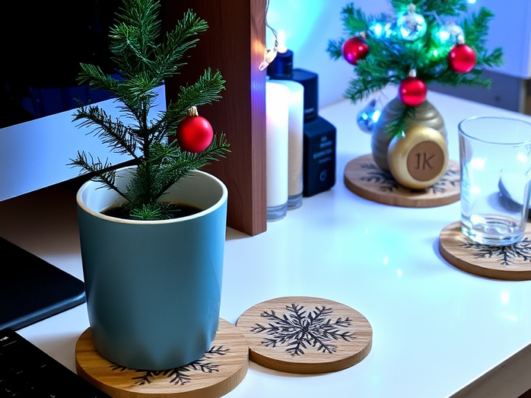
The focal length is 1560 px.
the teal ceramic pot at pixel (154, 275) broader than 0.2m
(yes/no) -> No
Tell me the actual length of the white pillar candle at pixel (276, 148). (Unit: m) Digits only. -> 0.102
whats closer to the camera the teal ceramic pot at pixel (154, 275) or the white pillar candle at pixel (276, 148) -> teal ceramic pot
